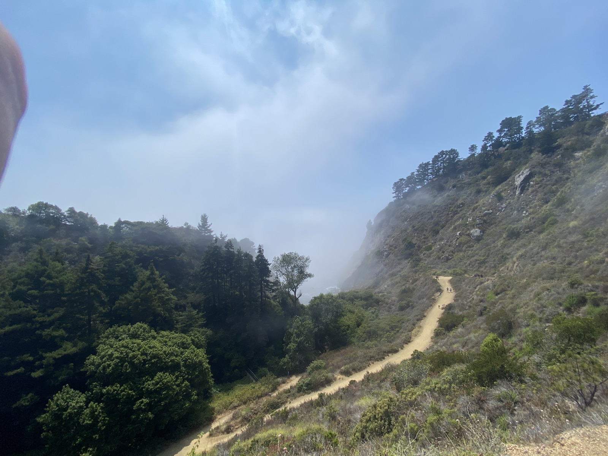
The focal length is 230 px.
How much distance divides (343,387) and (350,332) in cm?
1152

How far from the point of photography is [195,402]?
57.3 feet

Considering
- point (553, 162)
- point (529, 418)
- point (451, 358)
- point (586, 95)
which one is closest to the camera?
point (529, 418)

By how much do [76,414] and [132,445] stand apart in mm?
3785

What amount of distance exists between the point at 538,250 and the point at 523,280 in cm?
696

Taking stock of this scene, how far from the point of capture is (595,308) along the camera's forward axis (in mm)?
9508

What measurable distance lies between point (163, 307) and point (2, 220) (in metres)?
30.8

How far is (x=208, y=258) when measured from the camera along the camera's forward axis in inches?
1262

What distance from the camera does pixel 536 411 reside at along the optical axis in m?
5.14

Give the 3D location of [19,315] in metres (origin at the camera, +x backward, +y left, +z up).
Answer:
(-18.00, 21.94, -6.76)

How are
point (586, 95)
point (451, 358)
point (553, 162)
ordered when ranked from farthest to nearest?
point (586, 95) → point (553, 162) → point (451, 358)

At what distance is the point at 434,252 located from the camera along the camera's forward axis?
43062 mm

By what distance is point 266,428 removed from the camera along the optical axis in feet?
36.3

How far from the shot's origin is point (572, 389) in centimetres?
530

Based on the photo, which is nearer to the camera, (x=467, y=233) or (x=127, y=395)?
(x=127, y=395)

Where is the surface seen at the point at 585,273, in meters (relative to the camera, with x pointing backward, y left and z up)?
(-13.38, -16.10, -2.58)

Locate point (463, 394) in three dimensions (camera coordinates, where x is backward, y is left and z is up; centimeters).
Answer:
(-711, -484, -506)

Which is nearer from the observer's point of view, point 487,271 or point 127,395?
point 127,395

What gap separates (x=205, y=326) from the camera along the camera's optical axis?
2802 cm

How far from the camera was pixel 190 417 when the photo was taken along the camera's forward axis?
644 inches

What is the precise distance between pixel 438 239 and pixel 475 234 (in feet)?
25.8

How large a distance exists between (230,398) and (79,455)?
28.6 ft
